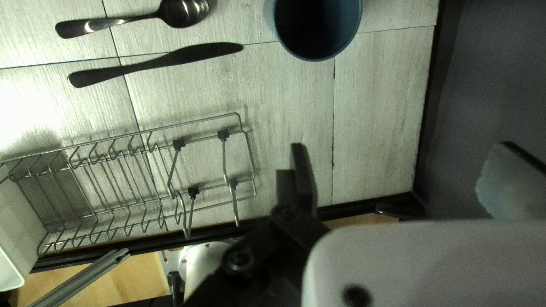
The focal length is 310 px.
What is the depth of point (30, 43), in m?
0.388
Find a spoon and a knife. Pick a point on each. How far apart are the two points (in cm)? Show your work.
Spoon: pixel (180, 13), depth ≈ 39.4 cm
Knife: pixel (153, 64), depth ≈ 42.2 cm
Gap in the image plane ≈ 7.3 cm
Depth gap = 42.2 - 39.4 = 2.8 cm
Total distance = √(gap in the image plane² + depth gap²) = √(7.3² + 2.8²) = 7.8 cm
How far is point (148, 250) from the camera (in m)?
0.541
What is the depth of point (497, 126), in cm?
45.2
